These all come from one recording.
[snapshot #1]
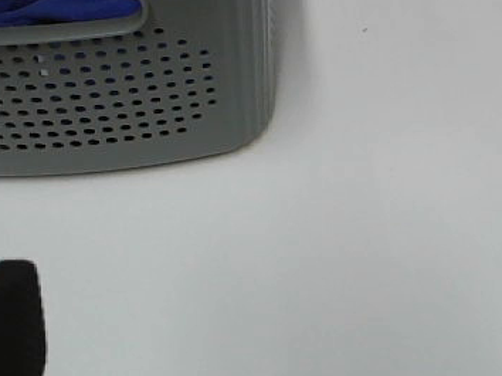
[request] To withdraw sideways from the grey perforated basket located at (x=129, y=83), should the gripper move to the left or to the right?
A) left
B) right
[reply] B)
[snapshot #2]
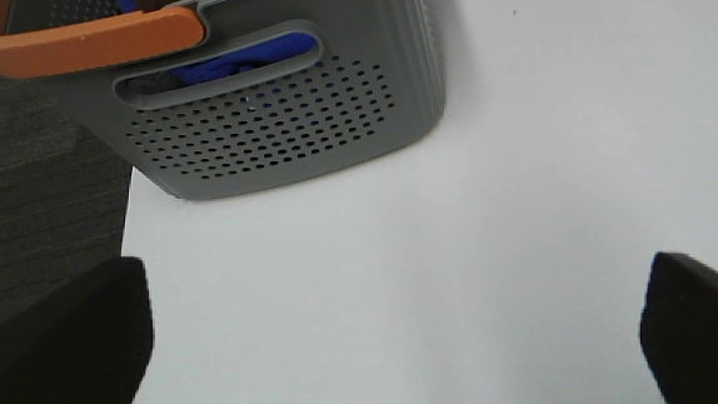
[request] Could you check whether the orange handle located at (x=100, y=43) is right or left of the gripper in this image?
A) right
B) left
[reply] B)
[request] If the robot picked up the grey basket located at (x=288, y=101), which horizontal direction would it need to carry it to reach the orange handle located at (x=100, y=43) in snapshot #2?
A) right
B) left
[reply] B)
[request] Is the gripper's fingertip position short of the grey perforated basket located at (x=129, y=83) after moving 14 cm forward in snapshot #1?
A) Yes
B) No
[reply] A)
